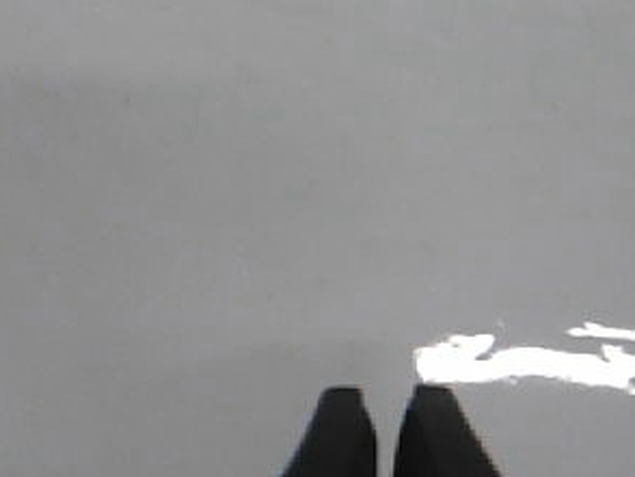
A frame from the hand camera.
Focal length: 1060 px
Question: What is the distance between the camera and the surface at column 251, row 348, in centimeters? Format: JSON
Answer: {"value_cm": 16.3}

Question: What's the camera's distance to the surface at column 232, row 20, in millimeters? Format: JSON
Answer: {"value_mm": 163}

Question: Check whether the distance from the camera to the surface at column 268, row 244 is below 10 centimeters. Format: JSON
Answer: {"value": false}

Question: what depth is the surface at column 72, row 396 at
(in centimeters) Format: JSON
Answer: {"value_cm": 16.4}

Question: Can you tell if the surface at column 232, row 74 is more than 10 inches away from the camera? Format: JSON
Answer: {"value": false}

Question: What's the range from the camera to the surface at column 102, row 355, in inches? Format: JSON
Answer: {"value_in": 6.4}

